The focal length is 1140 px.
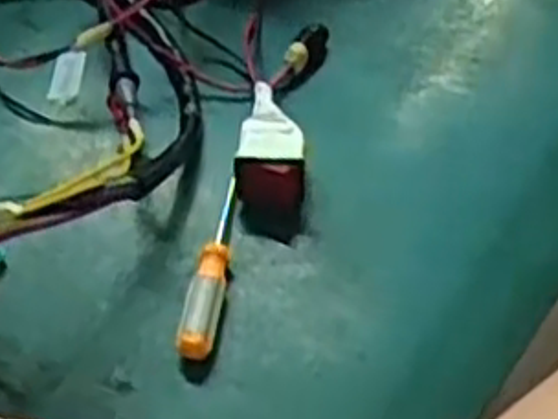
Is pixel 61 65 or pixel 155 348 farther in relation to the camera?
pixel 61 65

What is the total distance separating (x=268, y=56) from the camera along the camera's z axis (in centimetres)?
57.1

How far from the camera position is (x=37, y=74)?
1.872 feet

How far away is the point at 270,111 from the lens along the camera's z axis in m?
0.532

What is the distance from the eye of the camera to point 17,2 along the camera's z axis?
620 millimetres

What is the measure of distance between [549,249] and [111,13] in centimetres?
24.3

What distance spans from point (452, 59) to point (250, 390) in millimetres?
206

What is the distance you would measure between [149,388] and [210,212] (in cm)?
9.8

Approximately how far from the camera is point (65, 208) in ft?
1.523

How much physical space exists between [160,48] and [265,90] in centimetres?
6.6

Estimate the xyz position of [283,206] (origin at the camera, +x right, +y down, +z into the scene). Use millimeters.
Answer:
(2, -1, 512)

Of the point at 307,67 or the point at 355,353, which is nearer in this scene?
the point at 355,353

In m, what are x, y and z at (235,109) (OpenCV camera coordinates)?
(-0.021, -0.049, 0.557)

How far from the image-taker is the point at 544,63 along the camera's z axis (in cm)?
57.7

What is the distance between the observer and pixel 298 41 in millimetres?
571

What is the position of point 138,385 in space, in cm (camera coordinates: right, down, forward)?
(-5.7, 7.1, 46.8)

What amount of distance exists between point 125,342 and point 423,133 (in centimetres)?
17.9

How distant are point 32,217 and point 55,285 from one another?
60 millimetres

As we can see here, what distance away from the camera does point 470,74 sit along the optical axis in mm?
571

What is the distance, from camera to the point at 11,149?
56.4 cm
